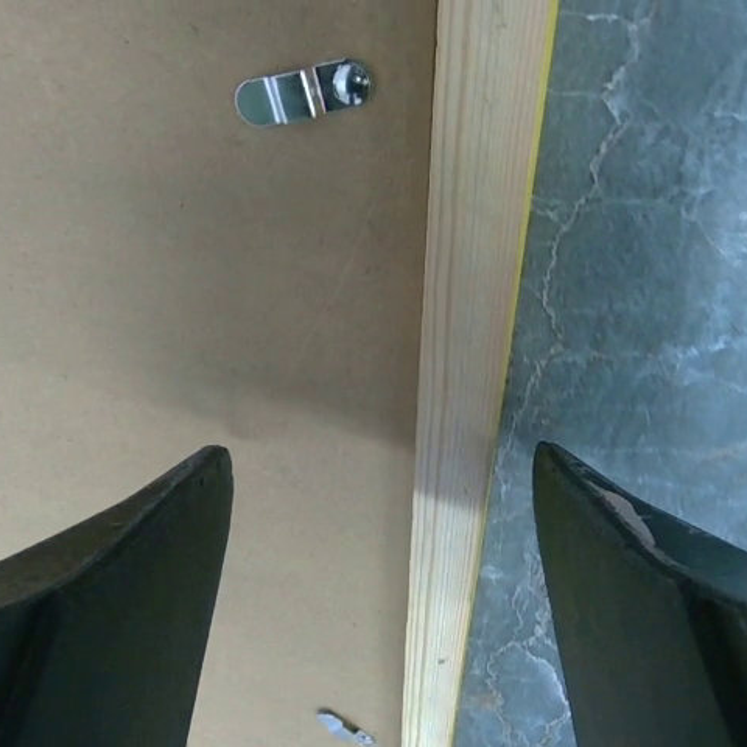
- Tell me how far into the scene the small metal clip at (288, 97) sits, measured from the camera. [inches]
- 4.3 in
